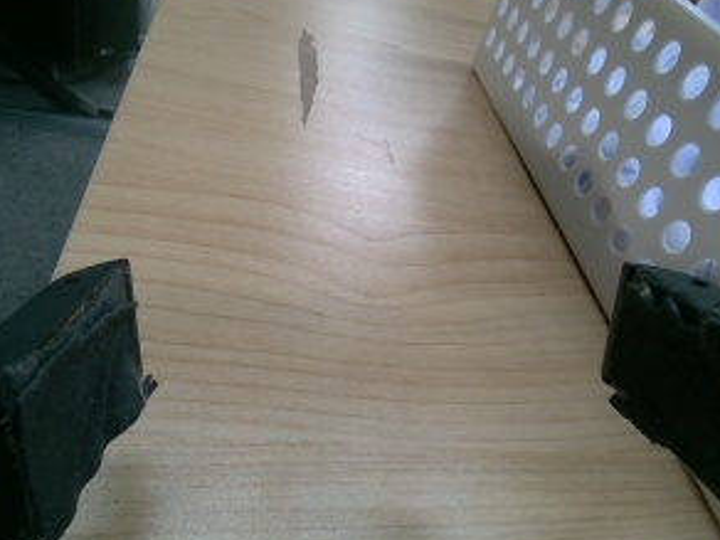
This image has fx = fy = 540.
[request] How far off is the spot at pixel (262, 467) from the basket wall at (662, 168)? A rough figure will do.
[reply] Approx. 139 millimeters.
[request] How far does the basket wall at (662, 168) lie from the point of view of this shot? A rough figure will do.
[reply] Approx. 162 millimeters.
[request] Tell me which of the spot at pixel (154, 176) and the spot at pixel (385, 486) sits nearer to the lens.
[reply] The spot at pixel (385, 486).
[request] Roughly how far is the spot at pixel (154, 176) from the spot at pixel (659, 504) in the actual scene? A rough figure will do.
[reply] Approx. 169 millimeters.
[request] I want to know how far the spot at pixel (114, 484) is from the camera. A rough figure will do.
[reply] Approx. 102 millimeters.
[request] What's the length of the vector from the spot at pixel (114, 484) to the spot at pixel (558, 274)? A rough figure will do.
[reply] Approx. 153 millimeters.
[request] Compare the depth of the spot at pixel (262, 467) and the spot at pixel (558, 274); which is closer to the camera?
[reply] The spot at pixel (262, 467).
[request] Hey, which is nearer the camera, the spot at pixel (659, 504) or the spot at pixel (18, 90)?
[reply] The spot at pixel (659, 504).
